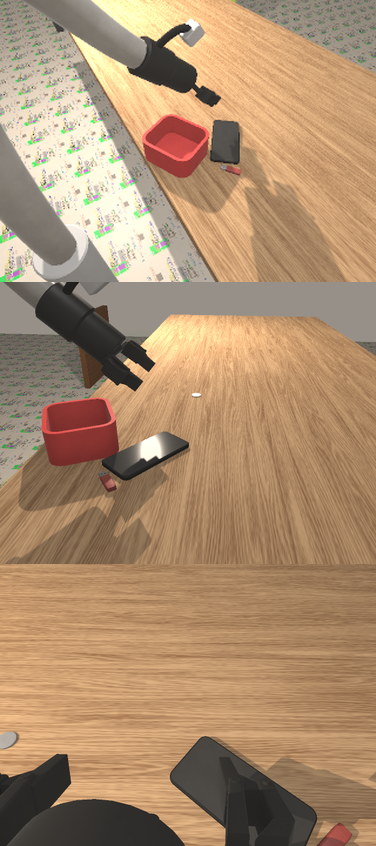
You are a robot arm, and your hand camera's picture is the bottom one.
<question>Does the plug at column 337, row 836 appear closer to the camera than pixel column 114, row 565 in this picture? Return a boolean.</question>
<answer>True</answer>
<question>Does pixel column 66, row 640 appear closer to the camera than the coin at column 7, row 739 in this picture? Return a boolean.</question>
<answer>False</answer>
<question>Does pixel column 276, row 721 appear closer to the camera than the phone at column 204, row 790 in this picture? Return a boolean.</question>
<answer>False</answer>
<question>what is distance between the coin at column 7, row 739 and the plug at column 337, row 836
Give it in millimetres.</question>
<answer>About 368 mm.</answer>
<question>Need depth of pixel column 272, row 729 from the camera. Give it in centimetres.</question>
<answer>About 29.1 cm.</answer>
